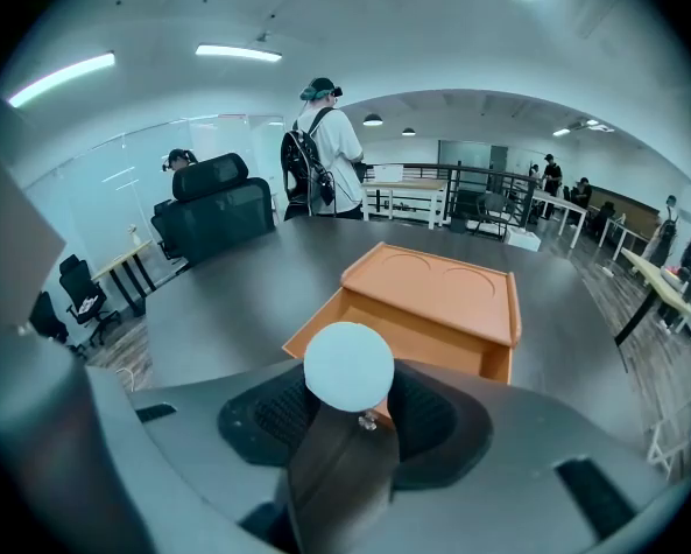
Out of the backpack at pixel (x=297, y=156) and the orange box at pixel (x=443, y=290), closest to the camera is the orange box.
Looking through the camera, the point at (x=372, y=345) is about 8.5 centimetres away.
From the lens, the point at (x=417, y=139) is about 391.8 centimetres away.
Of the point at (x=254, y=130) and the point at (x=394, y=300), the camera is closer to the point at (x=394, y=300).
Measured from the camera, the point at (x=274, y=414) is 6.2 centimetres away.
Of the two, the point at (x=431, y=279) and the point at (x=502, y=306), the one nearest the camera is the point at (x=502, y=306).
